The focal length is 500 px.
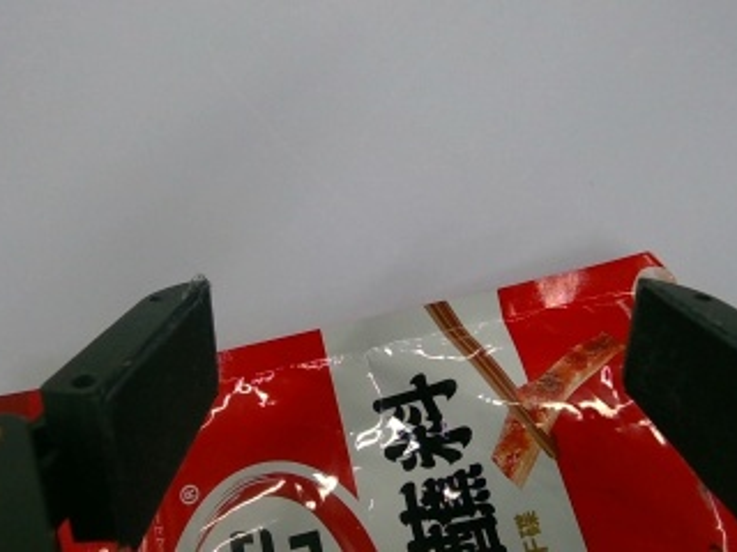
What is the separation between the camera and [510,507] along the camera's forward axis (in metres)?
0.140

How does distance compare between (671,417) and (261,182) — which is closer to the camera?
(671,417)

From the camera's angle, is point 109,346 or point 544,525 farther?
point 544,525

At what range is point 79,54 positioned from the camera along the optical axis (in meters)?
0.221

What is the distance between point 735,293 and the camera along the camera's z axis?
173mm

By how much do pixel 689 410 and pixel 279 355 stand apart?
0.112m

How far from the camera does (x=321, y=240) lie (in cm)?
18.5

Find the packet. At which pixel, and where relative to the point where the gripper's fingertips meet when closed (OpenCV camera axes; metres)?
(431, 438), offset (0.010, 0.041, 0.036)

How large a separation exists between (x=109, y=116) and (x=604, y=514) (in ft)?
0.752

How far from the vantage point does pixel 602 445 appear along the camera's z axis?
0.137m

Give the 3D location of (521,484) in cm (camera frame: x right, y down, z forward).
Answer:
(4.3, 5.9, 14.0)

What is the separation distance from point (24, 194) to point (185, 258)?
2.93 inches

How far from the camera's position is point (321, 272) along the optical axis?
0.181m

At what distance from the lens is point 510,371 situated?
14.9 cm

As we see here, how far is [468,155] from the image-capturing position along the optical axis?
19.7cm

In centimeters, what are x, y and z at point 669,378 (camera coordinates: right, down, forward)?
(5.2, 1.8, 8.6)

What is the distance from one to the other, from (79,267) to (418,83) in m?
0.152

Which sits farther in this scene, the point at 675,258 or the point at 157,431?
the point at 675,258
